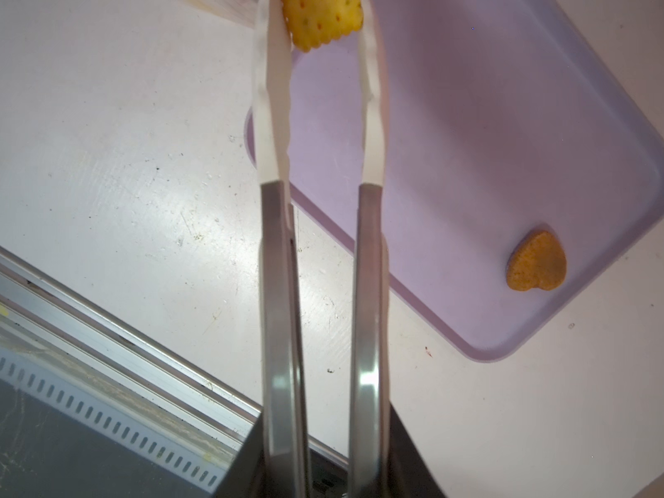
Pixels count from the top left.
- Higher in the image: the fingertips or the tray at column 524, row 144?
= the tray at column 524, row 144
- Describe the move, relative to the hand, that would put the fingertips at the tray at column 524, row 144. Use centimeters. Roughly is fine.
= right by 16, then up by 6, then forward by 18
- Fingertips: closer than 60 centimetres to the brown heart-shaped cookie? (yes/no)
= yes
